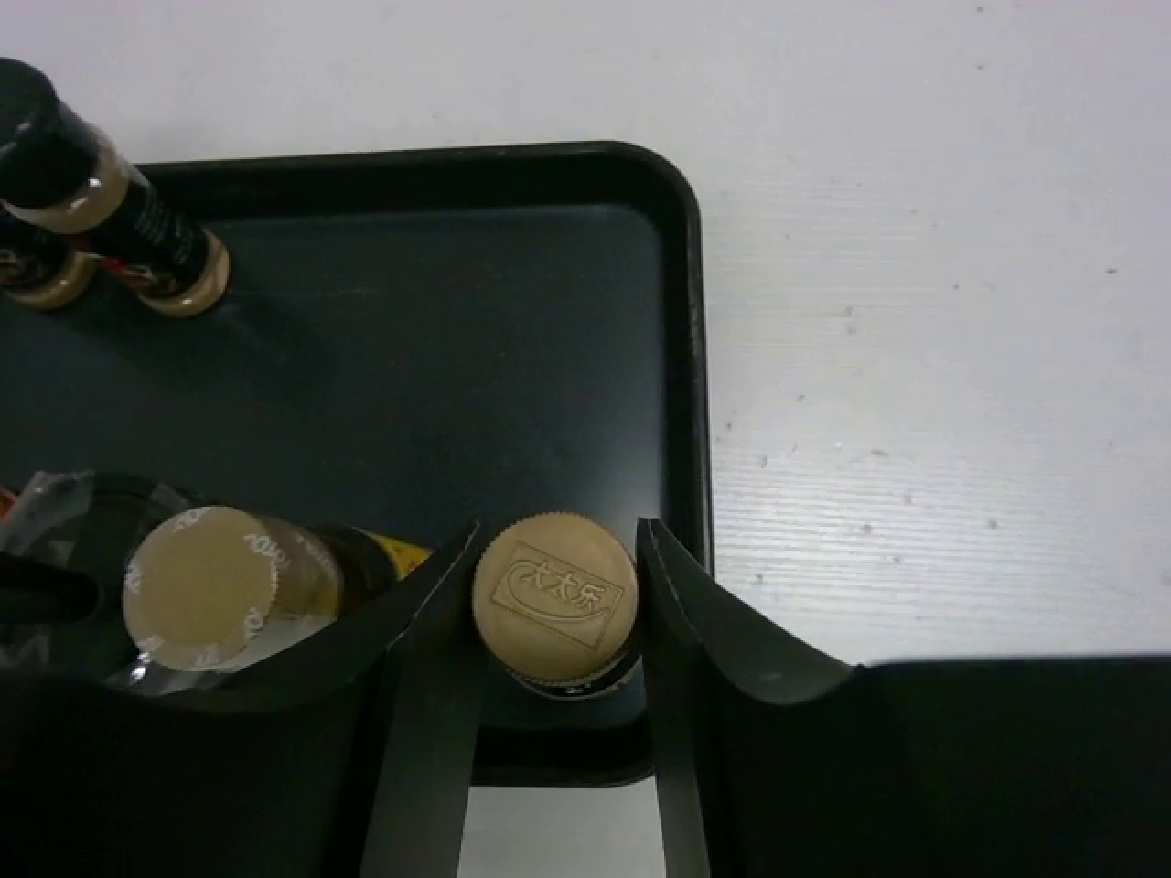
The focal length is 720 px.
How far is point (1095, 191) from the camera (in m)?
0.293
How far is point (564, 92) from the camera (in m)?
0.327
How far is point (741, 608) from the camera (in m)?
0.097
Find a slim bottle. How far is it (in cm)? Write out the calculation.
Pixel: (66, 182)
Edge pixels: (57, 234), (125, 162)
Size in the image = √((125 - 57)² + (234 - 162)²) = 99 px
Physical size ≈ 3.4 cm
Depth = focal length · physical size / size in the image = 720 · 3.4 / 99 = 24.7 cm
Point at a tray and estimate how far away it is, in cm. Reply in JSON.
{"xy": [452, 337], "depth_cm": 29.7}
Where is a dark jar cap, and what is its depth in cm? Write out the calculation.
Pixel: (50, 147)
Edge pixels: (49, 81), (49, 205)
Size in the image = 205 - 81 = 124 px
Physical size ≈ 3.8 cm
Depth = focal length · physical size / size in the image = 720 · 3.8 / 124 = 22.1 cm
